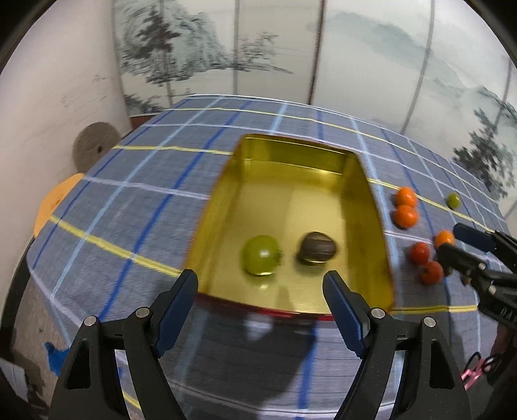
The width of the green fruit at [261, 251] is 4 cm.
The vector from the grey disc at [97, 137] to the green fruit at [261, 251] has a length of 160 cm.
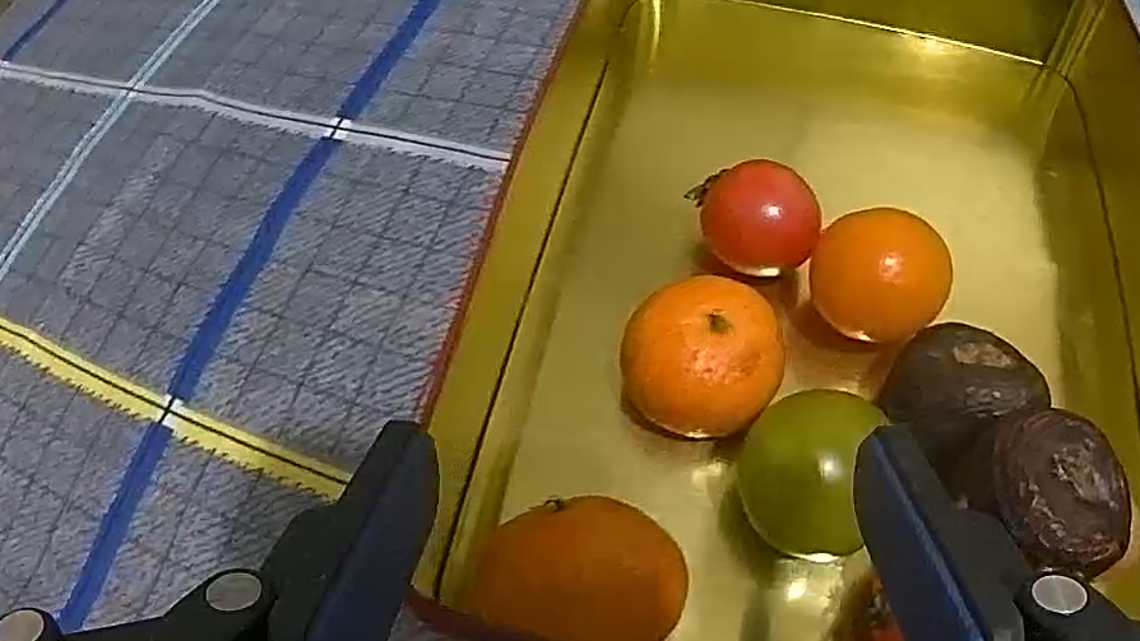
The width of the red tomato at [763, 221] is 3 cm.
